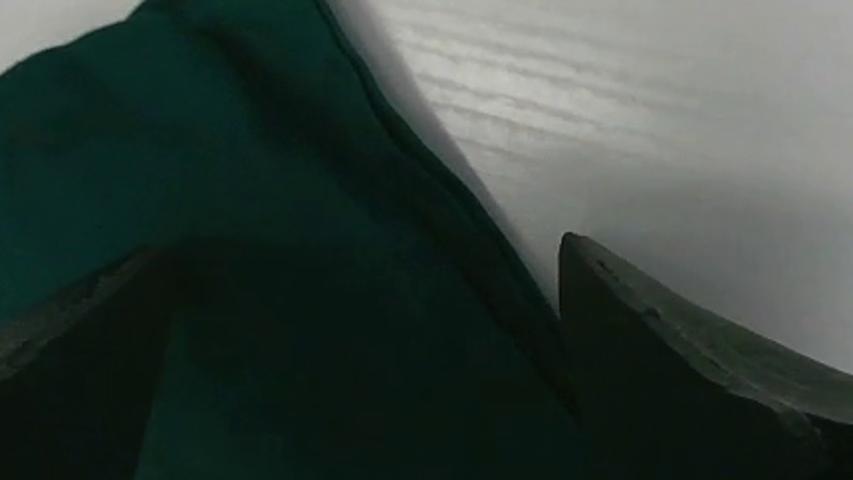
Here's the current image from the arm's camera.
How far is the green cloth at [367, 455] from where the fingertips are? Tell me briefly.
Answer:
Straight-line range from the fingertips to the green cloth: 43mm.
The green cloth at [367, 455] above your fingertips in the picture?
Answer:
No.
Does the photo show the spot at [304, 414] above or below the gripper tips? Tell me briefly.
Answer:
In the photo, the spot at [304, 414] is below the gripper tips.
